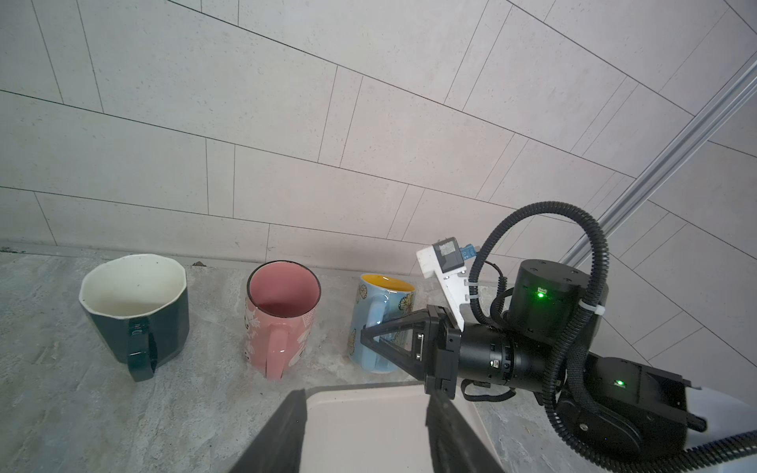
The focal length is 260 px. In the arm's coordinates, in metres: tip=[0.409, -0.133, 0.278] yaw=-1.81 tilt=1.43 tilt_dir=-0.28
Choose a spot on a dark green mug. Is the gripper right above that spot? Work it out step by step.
Dark green mug: at (135, 303)
Spot straight below the gripper: below the image
Error right in the image ≈ -0.219 m
Error up in the image ≈ 0.179 m
Image right, in the arm's axes = (cos(yaw), sin(yaw)) = (cos(-1.81), sin(-1.81)) = (-0.237, -0.972)
Image up, in the arm's axes = (-sin(yaw), cos(yaw)) = (0.972, -0.237)
Move = error right * image right + error up * image up = -0.219 * (-0.237, -0.972) + 0.179 * (0.972, -0.237) = (0.226, 0.170) m
Goal = tip + move = (0.409, -0.133) + (0.226, 0.170) = (0.635, 0.037) m
Distance to move = sqrt(0.226^2 + 0.170^2) = 0.283 m
Lined up (within 0.02 m)? 0.283 >= 0.02, so no
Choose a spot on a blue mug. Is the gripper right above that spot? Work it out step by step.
Blue mug: at (380, 311)
Spot straight below the gripper: below the image
Error right in the image ≈ 0.063 m
Error up in the image ≈ 0.176 m
Image right, in the arm's axes = (cos(yaw), sin(yaw)) = (cos(-1.81), sin(-1.81)) = (-0.237, -0.972)
Image up, in the arm's axes = (-sin(yaw), cos(yaw)) = (0.972, -0.237)
Move = error right * image right + error up * image up = 0.063 * (-0.237, -0.972) + 0.176 * (0.972, -0.237) = (0.156, -0.103) m
Goal = tip + move = (0.409, -0.133) + (0.156, -0.103) = (0.565, -0.236) m
Distance to move = sqrt(0.156^2 + (-0.103)^2) = 0.187 m
Lined up (within 0.02 m)? 0.187 >= 0.02, so no
